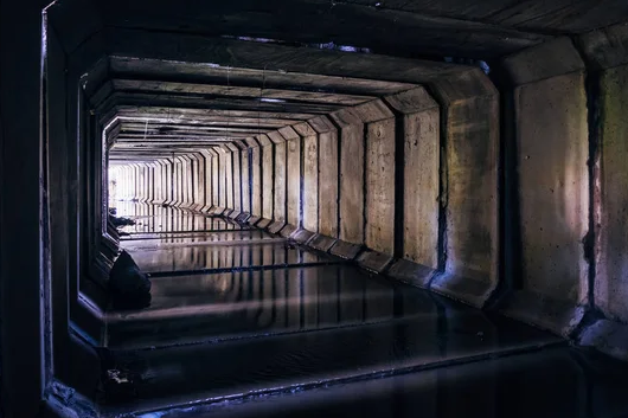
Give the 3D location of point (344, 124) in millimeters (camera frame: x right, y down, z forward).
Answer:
(681, -1898, 12052)

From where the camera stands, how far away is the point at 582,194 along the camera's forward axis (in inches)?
235

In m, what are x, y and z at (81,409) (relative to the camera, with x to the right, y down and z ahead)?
(-1.63, 1.41, 3.77)

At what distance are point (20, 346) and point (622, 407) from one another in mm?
4179

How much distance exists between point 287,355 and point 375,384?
3.43 ft

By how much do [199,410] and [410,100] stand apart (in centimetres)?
660

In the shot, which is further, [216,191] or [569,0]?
[216,191]

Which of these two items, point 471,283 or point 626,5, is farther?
point 471,283

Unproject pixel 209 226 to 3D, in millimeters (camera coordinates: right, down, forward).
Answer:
(-3637, 615, 18569)

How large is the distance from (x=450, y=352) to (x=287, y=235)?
33.9ft

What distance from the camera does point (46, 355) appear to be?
3451mm

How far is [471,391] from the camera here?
442cm

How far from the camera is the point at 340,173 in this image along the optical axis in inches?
487

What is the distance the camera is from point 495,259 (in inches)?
287

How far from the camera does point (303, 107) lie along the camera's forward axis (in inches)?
447

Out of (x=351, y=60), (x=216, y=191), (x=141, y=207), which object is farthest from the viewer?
(x=141, y=207)

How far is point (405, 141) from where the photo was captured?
971 cm

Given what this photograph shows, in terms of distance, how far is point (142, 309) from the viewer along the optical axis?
7.12m

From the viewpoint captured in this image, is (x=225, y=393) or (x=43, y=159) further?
(x=225, y=393)

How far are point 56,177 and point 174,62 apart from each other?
363 centimetres

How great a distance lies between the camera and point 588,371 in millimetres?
4941

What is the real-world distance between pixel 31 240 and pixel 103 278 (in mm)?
5636

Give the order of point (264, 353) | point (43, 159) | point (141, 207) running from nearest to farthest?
point (43, 159) < point (264, 353) < point (141, 207)
